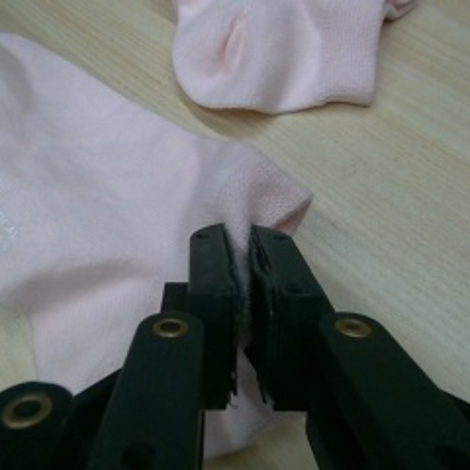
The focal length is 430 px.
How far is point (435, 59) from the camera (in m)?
0.146
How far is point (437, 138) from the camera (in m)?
0.134
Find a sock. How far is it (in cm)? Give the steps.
Pixel: (275, 55)
Opposite edges: (173, 56), (375, 56)
Span in the image = 375 - 173 = 202 px
Physical span ≈ 6.7 cm
Distance = focal length * physical span / span in the image = 430 * 6.7 / 202 = 14.3 cm
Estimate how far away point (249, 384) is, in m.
0.090
